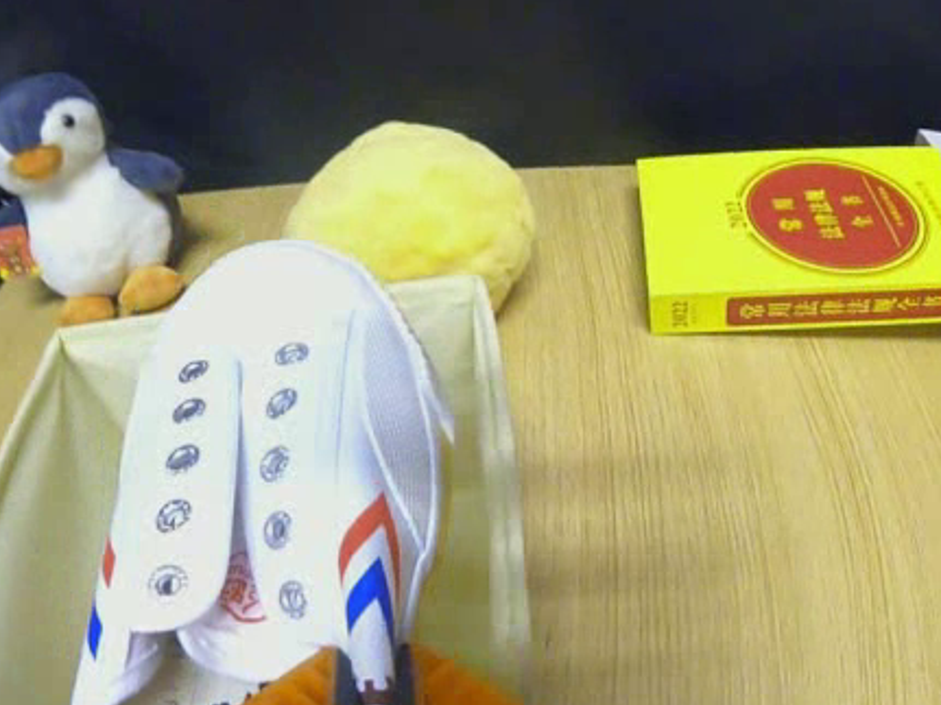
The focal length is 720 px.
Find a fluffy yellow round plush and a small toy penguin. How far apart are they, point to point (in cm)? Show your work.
Fluffy yellow round plush: pixel (411, 204), depth ≈ 41.8 cm
Small toy penguin: pixel (92, 193), depth ≈ 49.1 cm
Gap across the image ≈ 23.3 cm
Depth gap = 49.1 - 41.8 = 7.3 cm
Distance = √(gap across the image² + depth gap²) = √(23.3² + 7.3²) = 24.4 cm
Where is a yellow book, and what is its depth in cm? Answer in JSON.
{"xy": [830, 236], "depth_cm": 40.8}
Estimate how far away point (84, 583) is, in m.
0.283
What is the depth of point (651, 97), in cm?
60.1
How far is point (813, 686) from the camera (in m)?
0.261
